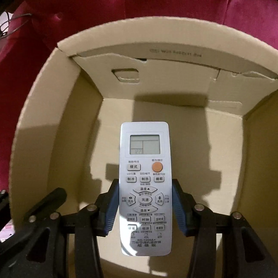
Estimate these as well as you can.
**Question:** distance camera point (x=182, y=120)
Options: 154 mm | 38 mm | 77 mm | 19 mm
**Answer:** 154 mm

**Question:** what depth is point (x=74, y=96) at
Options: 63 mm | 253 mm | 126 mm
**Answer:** 126 mm

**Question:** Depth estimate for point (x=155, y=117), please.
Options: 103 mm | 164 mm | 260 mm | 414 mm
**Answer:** 164 mm

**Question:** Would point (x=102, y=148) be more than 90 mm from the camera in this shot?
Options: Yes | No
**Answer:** Yes

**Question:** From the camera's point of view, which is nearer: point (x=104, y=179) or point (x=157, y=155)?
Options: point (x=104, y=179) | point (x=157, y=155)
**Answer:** point (x=157, y=155)

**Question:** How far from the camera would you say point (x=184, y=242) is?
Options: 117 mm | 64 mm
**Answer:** 117 mm

